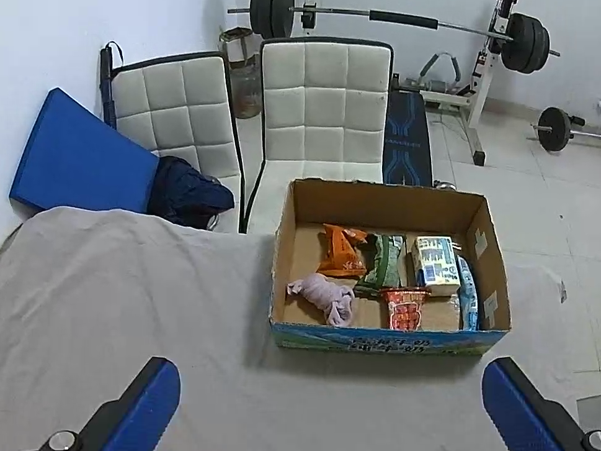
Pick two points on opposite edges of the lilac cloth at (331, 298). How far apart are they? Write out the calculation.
True size ≈ 9.3 cm
Endpoints: (302, 278), (352, 314)
Size in pixels = √((352 − 302)² + (314 − 278)²) = 62 px
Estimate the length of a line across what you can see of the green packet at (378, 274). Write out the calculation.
True size ≈ 10.2 cm
Endpoints: (376, 297), (382, 234)
Size in pixels = √((382 − 376)² + (297 − 234)²) = 63 px
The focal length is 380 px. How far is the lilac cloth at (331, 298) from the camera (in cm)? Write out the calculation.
Depth = focal length × true size / size in pixels = 380 × 9.3 / 62 = 57.0 cm
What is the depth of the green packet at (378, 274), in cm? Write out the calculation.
Depth = focal length × true size / size in pixels = 380 × 10.2 / 63 = 61.5 cm
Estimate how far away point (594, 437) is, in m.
0.07
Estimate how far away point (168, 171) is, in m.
1.06
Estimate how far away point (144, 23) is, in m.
1.04
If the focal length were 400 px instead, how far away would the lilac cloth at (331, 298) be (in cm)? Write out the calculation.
Depth = focal length × true size / size in pixels = 400 × 9.3 / 62 = 60.0 cm
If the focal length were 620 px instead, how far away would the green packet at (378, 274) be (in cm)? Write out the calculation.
Depth = focal length × true size / size in pixels = 620 × 10.2 / 63 = 100.4 cm
